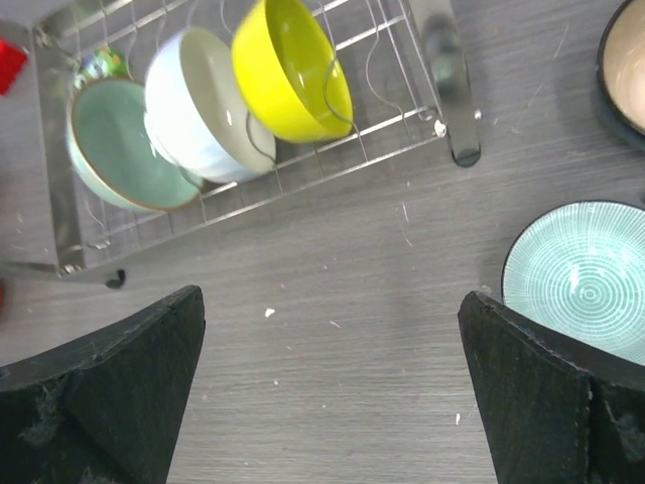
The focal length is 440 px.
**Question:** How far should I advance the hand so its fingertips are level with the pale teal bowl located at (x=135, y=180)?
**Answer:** Approx. 0.202 m.

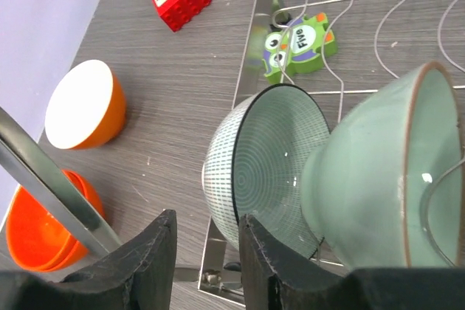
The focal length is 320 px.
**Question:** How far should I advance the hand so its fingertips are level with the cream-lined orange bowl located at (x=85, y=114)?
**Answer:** Approx. 0.227 m.

